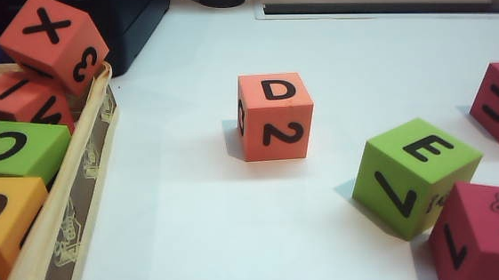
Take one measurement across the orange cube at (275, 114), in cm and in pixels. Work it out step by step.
True size ≈ 6.9 cm
Opposite edges: (273, 74), (278, 159)
Size in pixels = √((278 − 273)² + (159 − 74)²) = 85 px
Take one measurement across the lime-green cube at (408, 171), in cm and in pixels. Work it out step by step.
True size ≈ 7.1 cm
Opposite edges: (374, 214), (442, 130)
Size in pixels = √((442 − 374)² + (214 − 130)²) = 108 px
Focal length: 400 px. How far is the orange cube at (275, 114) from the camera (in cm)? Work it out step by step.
Depth = focal length × true size / size in pixels = 400 × 6.9 / 85 = 32.5 cm
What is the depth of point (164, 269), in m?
0.243
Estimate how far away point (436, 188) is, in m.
0.237
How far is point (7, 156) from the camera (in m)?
0.243
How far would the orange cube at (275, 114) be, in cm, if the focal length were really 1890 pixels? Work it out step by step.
Depth = focal length × true size / size in pixels = 1890 × 6.9 / 85 = 153.4 cm
